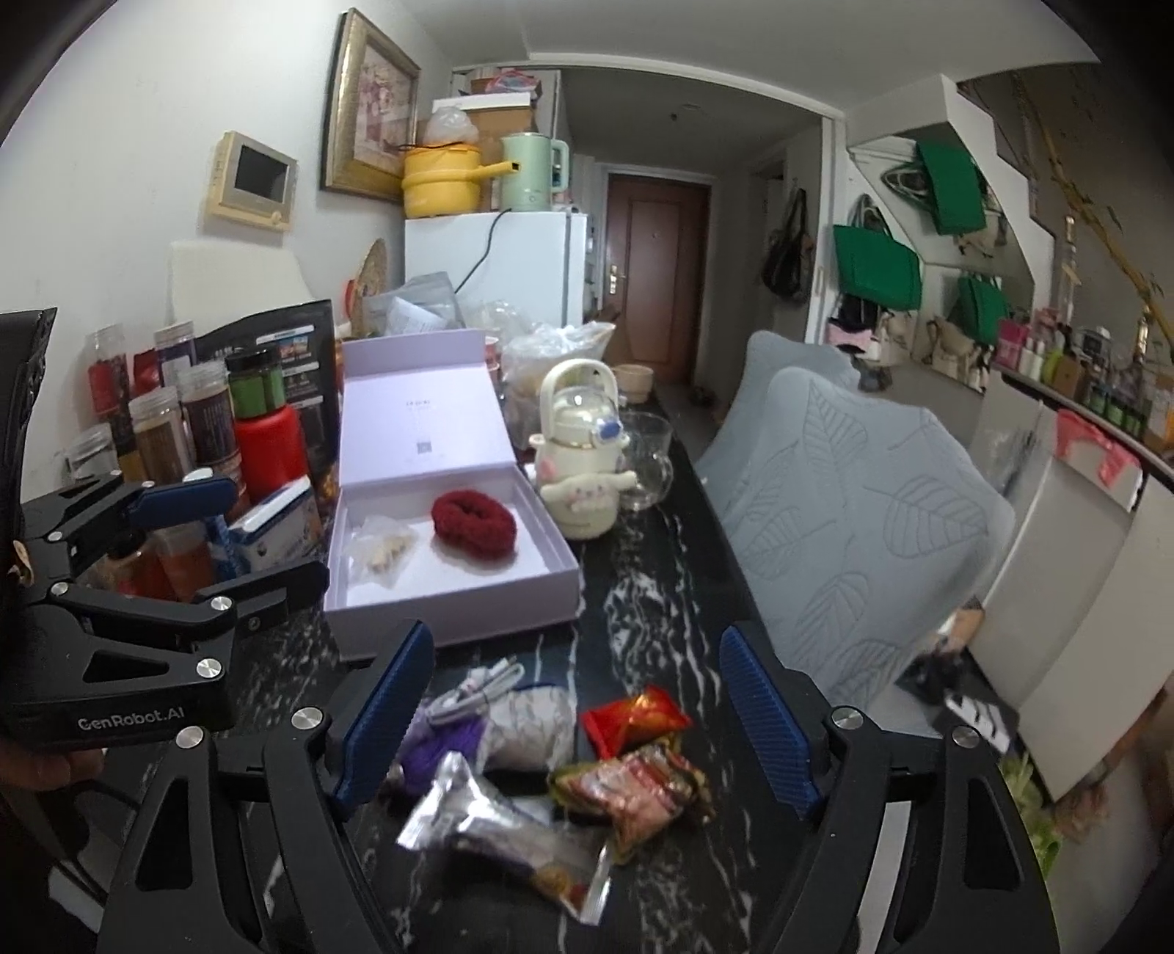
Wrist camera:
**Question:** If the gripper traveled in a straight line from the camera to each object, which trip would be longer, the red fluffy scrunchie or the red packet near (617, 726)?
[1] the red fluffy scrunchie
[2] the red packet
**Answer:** [1] the red fluffy scrunchie

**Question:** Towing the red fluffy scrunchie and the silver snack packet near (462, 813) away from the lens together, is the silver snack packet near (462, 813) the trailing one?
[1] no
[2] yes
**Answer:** [2] yes

